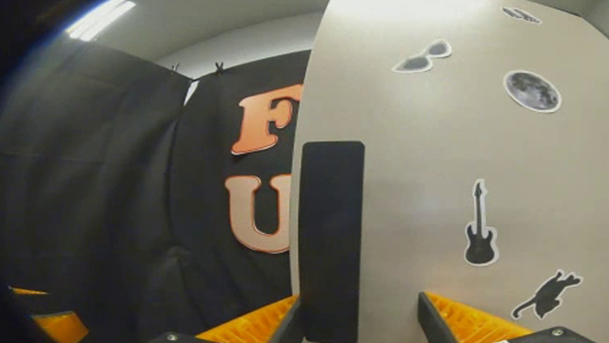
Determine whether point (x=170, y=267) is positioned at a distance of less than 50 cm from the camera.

no

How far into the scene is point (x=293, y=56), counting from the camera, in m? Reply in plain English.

From the lens, point (x=293, y=56) is about 1.067 m away.

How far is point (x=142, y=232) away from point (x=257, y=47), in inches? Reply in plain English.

The distance from point (x=142, y=232) to point (x=257, y=47) is 53.7 in.

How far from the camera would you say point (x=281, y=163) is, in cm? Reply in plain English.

From the lens, point (x=281, y=163) is about 90.1 cm away.

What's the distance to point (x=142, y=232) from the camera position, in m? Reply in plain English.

The distance from the camera to point (x=142, y=232) is 1.031 m.

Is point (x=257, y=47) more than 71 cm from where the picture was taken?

yes

